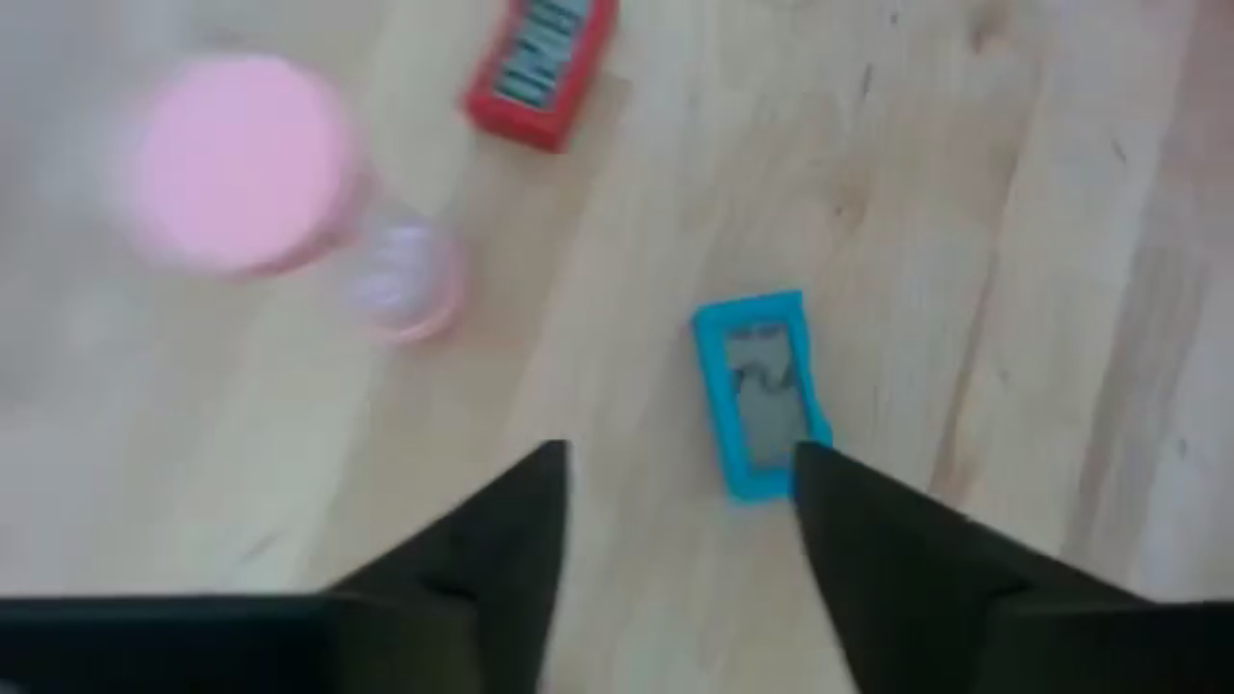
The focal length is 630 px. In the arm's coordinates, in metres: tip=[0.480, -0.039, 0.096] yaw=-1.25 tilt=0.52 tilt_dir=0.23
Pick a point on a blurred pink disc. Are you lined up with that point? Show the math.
Blurred pink disc: pixel (241, 164)
Spot straight below the gripper: (639, 461)
Gap right in the image ≈ -0.082 m
Gap up in the image ≈ 0.056 m
Image right, in the arm's axes = (cos(yaw), sin(yaw)) = (cos(-1.25), sin(-1.25)) = (0.315, -0.949)
Image up, in the arm's axes = (-sin(yaw), cos(yaw)) = (0.949, 0.315)
Move = gap right × image right + gap up × image up = -0.082 × (0.315, -0.949) + 0.056 × (0.949, 0.315) = (0.027, 0.095) m
Goal = tip + move = (0.480, -0.039) + (0.027, 0.095) = (0.507, 0.056) m
Length of the move = √(0.027² + 0.095²) = 0.099 m
Lined up (within 0.02 m)? 0.099 ≥ 0.02, so no
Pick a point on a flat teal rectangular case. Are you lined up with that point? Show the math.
Flat teal rectangular case: pixel (758, 392)
Spot straight below the gripper: (639, 461)
Gap right in the image ≈ 0.039 m
Gap up in the image ≈ 0.023 m
Image right, in the arm's axes = (cos(yaw), sin(yaw)) = (cos(-1.25), sin(-1.25)) = (0.315, -0.949)
Image up, in the arm's axes = (-sin(yaw), cos(yaw)) = (0.949, 0.315)
Move = gap right × image right + gap up × image up = 0.039 × (0.315, -0.949) + 0.023 × (0.949, 0.315) = (0.034, -0.030) m
Goal = tip + move = (0.480, -0.039) + (0.034, -0.030) = (0.514, -0.069) m
Length of the move = √(0.034² + (-0.030)²) = 0.045 m
Lined up (within 0.02 m)? 0.045 ≥ 0.02, so no
